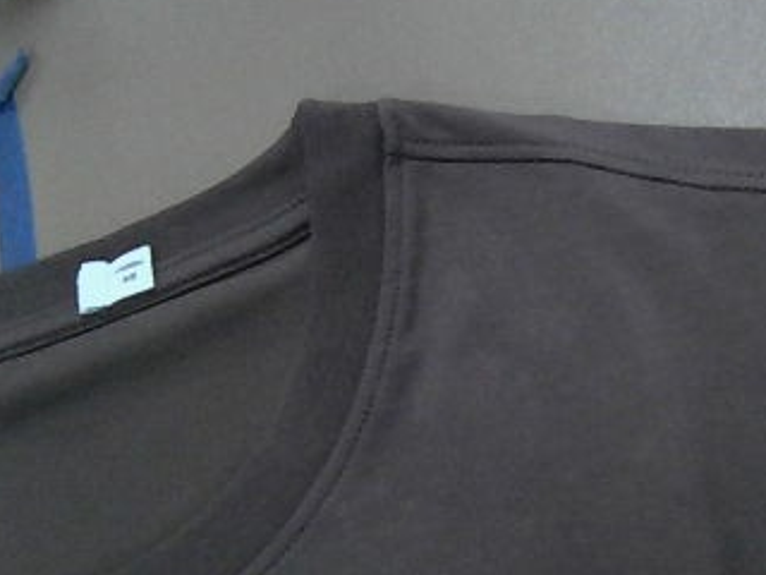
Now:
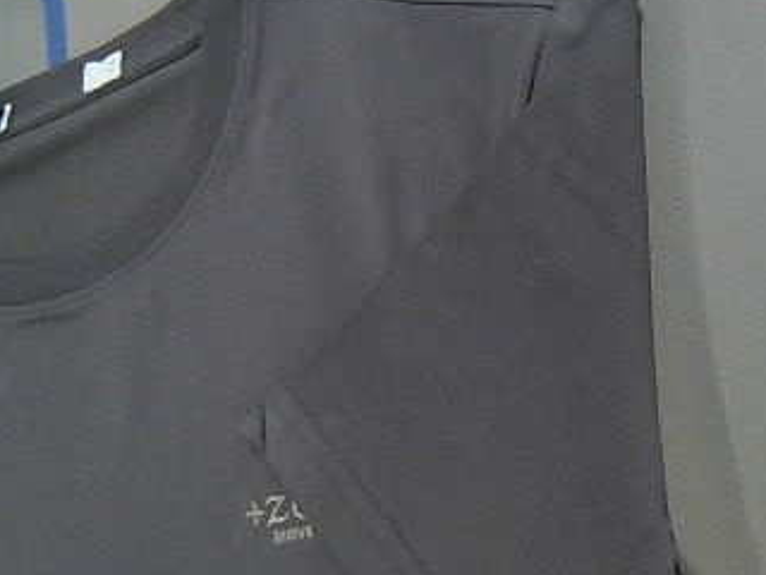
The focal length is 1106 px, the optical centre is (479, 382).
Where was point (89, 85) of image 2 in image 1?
[90, 300]
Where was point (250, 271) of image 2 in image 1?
out of view
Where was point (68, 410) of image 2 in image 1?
out of view
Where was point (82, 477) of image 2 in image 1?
out of view
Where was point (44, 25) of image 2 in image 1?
out of view
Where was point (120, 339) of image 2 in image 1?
out of view
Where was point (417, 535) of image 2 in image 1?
out of view
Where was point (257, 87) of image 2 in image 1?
[421, 314]
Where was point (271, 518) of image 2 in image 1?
out of view
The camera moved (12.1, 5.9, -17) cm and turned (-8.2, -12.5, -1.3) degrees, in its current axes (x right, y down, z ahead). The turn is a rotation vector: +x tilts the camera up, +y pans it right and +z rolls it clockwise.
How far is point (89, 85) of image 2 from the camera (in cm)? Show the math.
Same point in image 1: (90, 300)
Lens distortion: small
Without the rotation = (90, 300) rotated by (8.2, 12.5, 1.3) degrees = (344, 140)
Disparity in x = 344 - 89 = 255 px
Pixels from centre = 344 - 479 = -135 px
Depth = (focal length · move right - pixels from centre · move ahead) / disparity = (1106 · 12.1 - (-135) · (-17)) / 255 = (13382.6 - 2295) / 255 = 11087.6 / 255 = 43.5 cm
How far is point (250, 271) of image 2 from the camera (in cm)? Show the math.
Same point in image 1: out of view, so can't triangulate
Depth by eye ≈ 39.2 cm
